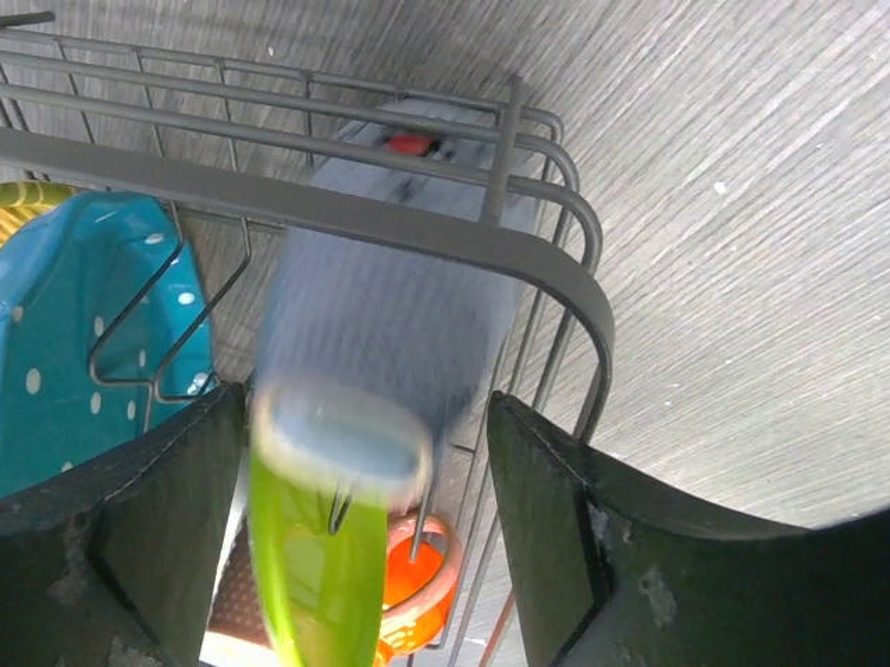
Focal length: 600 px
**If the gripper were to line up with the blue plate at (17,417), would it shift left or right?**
The answer is left.

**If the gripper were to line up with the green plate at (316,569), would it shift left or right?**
The answer is left.

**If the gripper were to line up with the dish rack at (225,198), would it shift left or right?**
The answer is left.

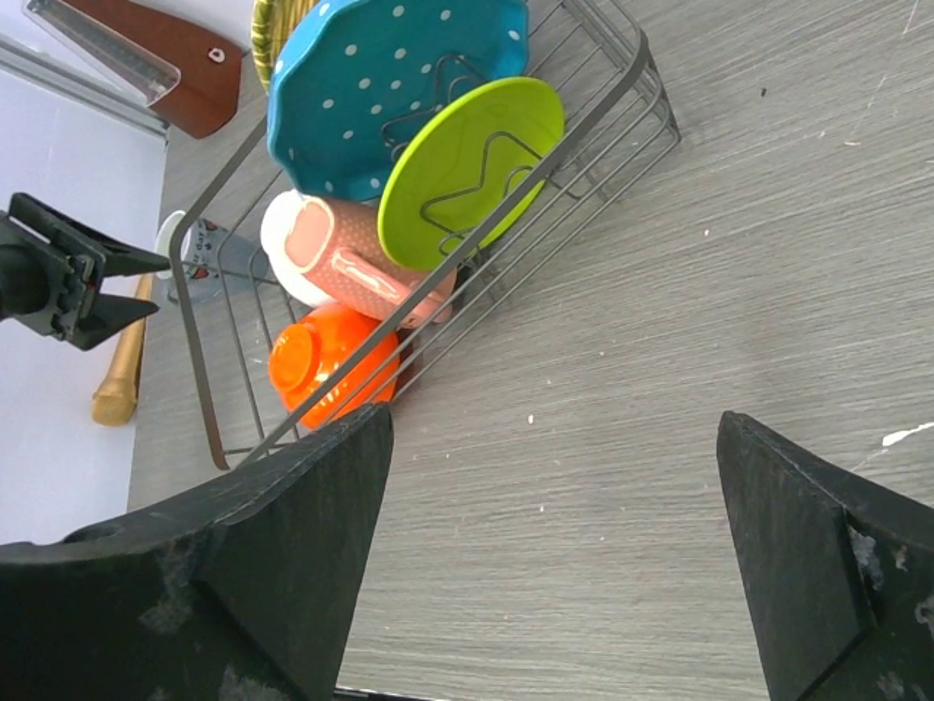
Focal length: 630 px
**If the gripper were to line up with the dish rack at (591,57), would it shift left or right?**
The answer is right.

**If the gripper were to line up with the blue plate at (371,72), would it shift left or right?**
The answer is left.

